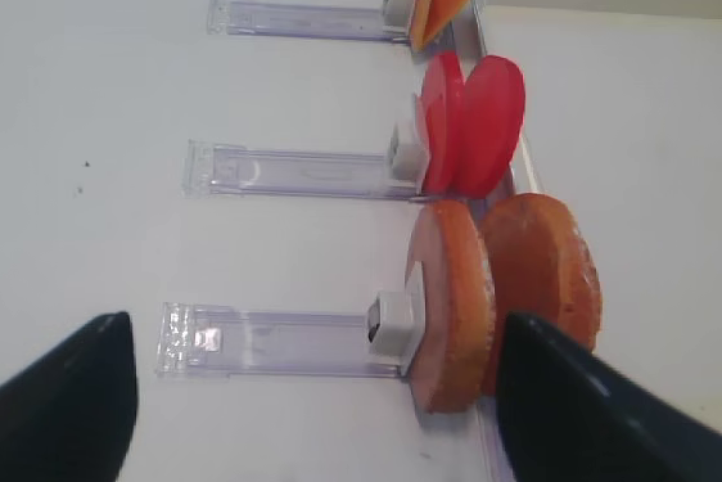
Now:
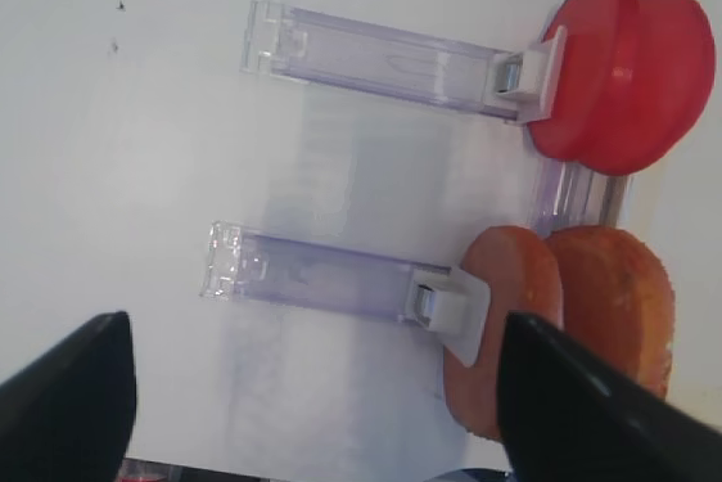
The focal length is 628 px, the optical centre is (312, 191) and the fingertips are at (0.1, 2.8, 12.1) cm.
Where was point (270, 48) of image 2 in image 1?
[207, 174]
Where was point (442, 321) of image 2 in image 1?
[391, 320]
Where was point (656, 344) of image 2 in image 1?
[566, 232]
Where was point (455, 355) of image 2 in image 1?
[415, 356]
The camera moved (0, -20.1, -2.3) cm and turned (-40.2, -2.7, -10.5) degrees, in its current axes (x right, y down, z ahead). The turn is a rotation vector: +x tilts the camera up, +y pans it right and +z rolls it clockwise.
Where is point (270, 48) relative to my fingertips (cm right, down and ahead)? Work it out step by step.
Match in image 1: (207, 174)
Lens distortion: small
Without the rotation = (207, 174) rotated by (40.2, 2.7, 10.5) degrees = (265, -391)
Shift in y = -391 - 48 = -439 px
Pixels from centre = -391 - 191 = -582 px
Depth = (focal length · move down - pixels from centre · move ahead) / shift = (628 · (-20.1) - (-582) · (-2.3)) / (-439) = (-12622.8 - 1338.6) / (-439) = -13961.4 / (-439) = 31.8 cm
Right of the camera = (x - centre x) · depth / focal length = (270 - 312) · 31.8 / 628 = -2.1 cm
Down from the camera = (y - centre y) · depth / focal length = (48 - 191) · 31.8 / 628 = -7.2 cm
From the fingertips = (right, down, depth) - fingertips = (-2.1, -7.2, 31.8) - (0.1, 2.8, 12.1) = (-2.2, -10.0, 19.7) cm
Would closing now pinch that exact spot? no
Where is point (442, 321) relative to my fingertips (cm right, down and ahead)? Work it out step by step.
Match in image 1: (391, 320)
Lens distortion: small
Without the rotation = (391, 320) rotated by (40.2, 2.7, 10.5) degrees = (450, -131)
Shift in y = -131 - 321 = -452 px
Pixels from centre = -131 - 191 = -322 px
Depth = (focal length · move down - pixels from centre · move ahead) / shift = (628 · (-20.1) - (-322) · (-2.3)) / (-452) = (-12622.8 - 740.6) / (-452) = -13363.4 / (-452) = 29.6 cm
Right of the camera = (x - centre x) · depth / focal length = (442 - 312) · 29.6 / 628 = 6.1 cm
Down from the camera = (y - centre y) · depth / focal length = (321 - 191) · 29.6 / 628 = 6.1 cm
From the fingertips = (right, down, depth) - fingertips = (6.1, 6.1, 29.6) - (0.1, 2.8, 12.1) = (6.0, 3.3, 17.5) cm
Would closing now pinch that exact spot? no
